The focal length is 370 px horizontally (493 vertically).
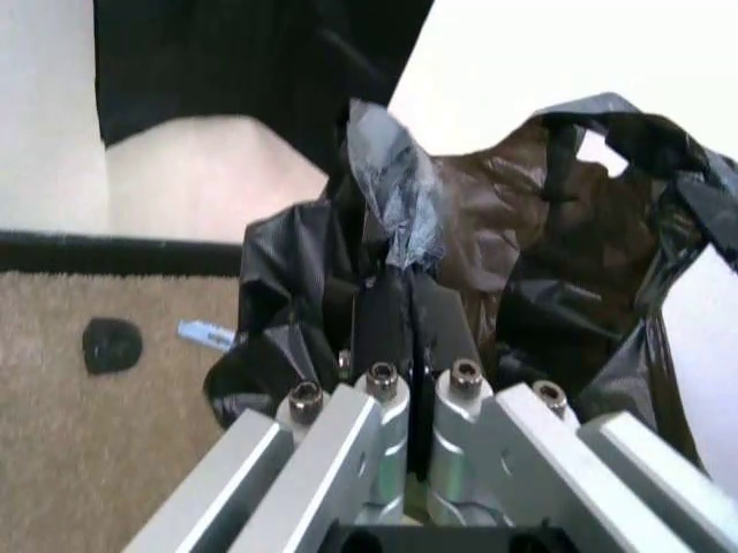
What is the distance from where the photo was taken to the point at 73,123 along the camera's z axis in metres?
0.377

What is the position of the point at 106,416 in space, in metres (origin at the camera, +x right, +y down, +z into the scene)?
(-0.293, 0.116, 0.419)

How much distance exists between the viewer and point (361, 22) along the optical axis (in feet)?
1.235

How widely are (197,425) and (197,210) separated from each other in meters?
0.210

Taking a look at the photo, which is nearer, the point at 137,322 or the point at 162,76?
the point at 162,76

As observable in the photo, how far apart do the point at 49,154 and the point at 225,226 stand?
0.663 ft

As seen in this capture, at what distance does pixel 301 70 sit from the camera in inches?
16.02

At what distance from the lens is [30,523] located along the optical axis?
0.350 meters

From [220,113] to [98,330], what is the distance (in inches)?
9.92

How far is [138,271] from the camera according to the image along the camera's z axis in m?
0.512

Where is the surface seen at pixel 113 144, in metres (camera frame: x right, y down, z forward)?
(-0.233, -0.093, 0.342)

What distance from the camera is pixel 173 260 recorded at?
0.527 m

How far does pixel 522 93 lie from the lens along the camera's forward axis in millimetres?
619

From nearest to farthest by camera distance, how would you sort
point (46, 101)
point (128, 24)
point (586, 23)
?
point (128, 24) < point (46, 101) < point (586, 23)

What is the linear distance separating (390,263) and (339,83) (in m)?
0.327

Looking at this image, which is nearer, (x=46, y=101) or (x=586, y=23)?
(x=46, y=101)

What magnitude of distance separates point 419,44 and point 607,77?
1.385ft

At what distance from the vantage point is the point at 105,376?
43.7cm

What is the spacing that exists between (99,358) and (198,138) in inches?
9.02

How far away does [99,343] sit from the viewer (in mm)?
450

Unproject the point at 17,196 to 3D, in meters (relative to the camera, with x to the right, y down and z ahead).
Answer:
(-0.373, -0.067, 0.398)

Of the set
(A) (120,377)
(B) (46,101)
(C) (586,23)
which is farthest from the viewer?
(C) (586,23)

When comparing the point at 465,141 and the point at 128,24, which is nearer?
the point at 128,24
